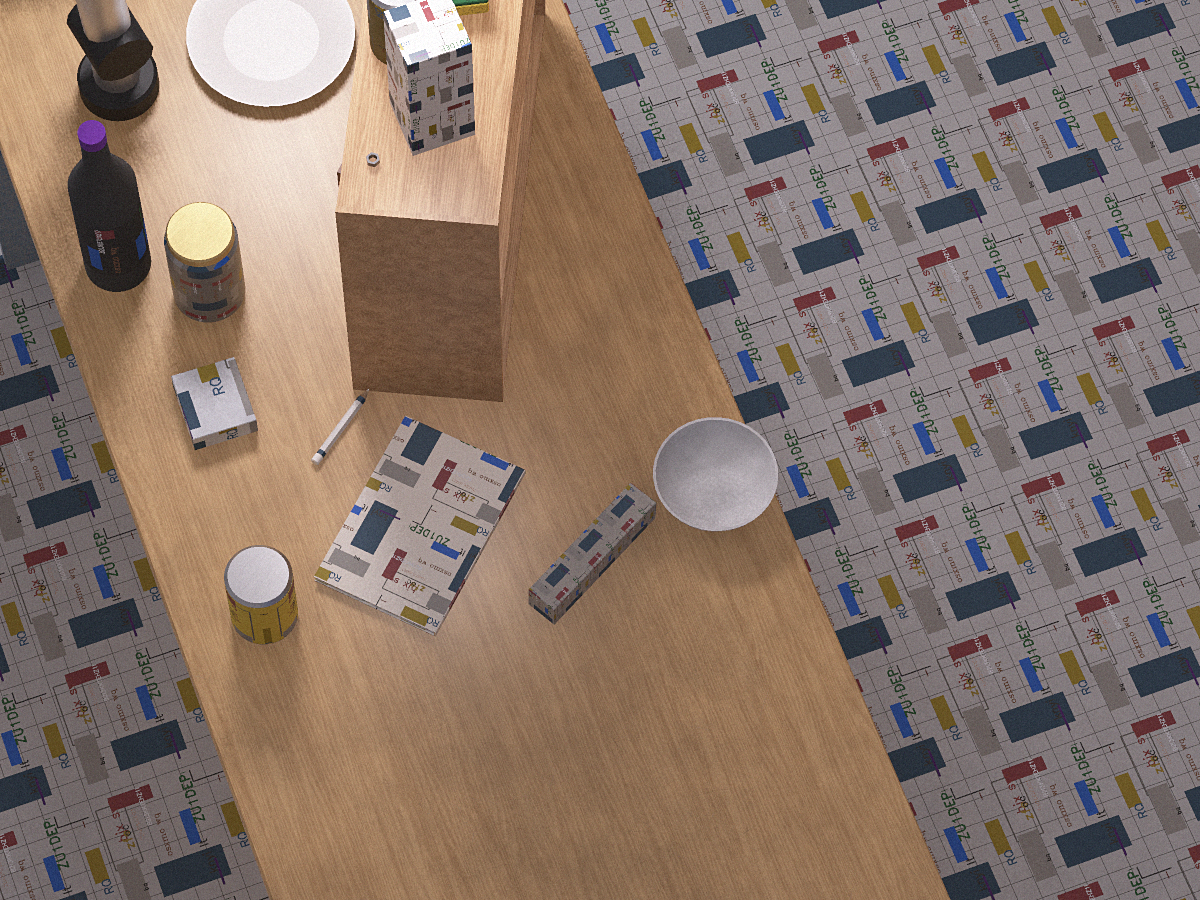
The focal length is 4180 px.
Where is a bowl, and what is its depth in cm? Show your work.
Pixel: (715, 474)
Opposite edges: (653, 474), (777, 474)
Apparent size = 777 − 653 = 124 px
True size ≈ 13.7 cm
Distance from the camera = focal length × true size / apparent size = 4180 × 13.7 / 124 = 461.8 cm
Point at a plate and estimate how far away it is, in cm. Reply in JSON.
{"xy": [270, 47], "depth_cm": 489.3}
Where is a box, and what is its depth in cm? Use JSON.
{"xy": [429, 73], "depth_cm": 422.2}
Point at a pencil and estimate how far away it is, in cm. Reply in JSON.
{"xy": [339, 428], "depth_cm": 467.8}
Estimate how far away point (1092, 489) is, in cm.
543.1
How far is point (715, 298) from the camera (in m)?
5.544
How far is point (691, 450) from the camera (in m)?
4.663
